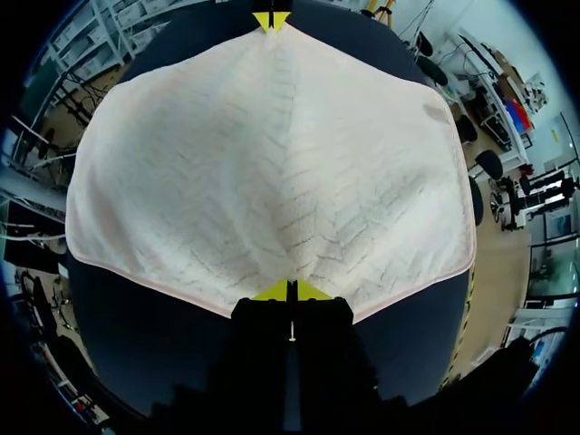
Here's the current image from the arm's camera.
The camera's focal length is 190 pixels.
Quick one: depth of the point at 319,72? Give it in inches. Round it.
About 9 in.
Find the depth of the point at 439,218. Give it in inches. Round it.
About 9 in.
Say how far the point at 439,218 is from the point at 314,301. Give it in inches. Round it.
About 9 in.
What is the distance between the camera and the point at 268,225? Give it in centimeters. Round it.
About 18 cm.
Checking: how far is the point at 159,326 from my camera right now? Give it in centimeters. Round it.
About 15 cm.
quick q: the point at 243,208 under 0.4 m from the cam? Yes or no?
Yes.
